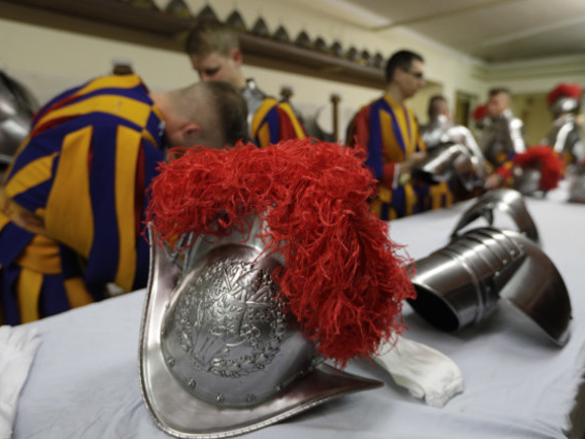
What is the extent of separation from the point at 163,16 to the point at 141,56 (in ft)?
1.31

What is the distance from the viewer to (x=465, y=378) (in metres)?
0.57

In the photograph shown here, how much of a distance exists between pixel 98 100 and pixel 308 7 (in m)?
3.12

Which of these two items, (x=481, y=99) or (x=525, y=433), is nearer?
(x=525, y=433)

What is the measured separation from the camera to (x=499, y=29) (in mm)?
4815

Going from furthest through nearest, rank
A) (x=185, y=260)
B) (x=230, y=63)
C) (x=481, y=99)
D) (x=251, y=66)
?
(x=481, y=99)
(x=251, y=66)
(x=230, y=63)
(x=185, y=260)

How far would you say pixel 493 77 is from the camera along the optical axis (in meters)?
7.11

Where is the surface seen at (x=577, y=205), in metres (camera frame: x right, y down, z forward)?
(1.64, -0.08, 2.06)

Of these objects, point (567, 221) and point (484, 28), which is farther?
point (484, 28)

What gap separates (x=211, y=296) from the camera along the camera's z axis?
50 cm

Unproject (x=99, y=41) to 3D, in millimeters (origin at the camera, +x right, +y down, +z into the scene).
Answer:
(-1187, -1100, 2275)

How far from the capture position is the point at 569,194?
7.11 feet

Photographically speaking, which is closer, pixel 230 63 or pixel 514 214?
pixel 514 214

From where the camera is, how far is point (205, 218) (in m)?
0.54

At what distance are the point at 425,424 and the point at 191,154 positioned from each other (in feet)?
1.66

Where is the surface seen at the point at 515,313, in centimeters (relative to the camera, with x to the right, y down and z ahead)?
(49, 21, 78)

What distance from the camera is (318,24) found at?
11.8 feet

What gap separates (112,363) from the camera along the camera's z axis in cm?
61

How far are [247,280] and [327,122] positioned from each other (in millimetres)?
3389

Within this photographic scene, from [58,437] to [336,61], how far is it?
3412 millimetres

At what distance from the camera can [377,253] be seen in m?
0.48

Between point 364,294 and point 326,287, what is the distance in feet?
0.21

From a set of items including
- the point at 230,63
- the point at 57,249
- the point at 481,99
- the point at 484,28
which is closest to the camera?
the point at 57,249
